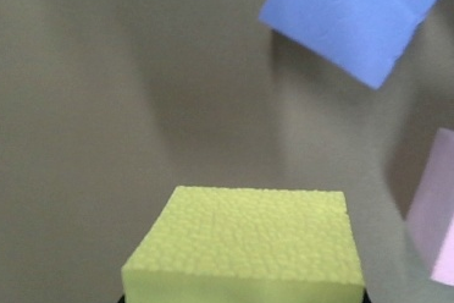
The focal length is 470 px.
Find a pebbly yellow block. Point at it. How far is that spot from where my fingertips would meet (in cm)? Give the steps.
Where the fingertips would meet: at (252, 297), depth ~ 16.4 cm
Pebbly yellow block: at (244, 287), depth ~ 11.3 cm
Ahead = object depth - fingertip depth = 11.3 - 16.4 = -5.1 cm
Right of the fingertips ~ 0.1 cm
Down from the fingertips ~ -2.2 cm
Total distance = sqrt(ahead**2 + right**2 + down**2) = sqrt((-5.1)**2 + 0.1**2 + (-2.2)**2) = 5.6 cm
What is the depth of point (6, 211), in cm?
28.9
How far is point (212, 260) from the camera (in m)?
0.119
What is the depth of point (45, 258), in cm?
29.3
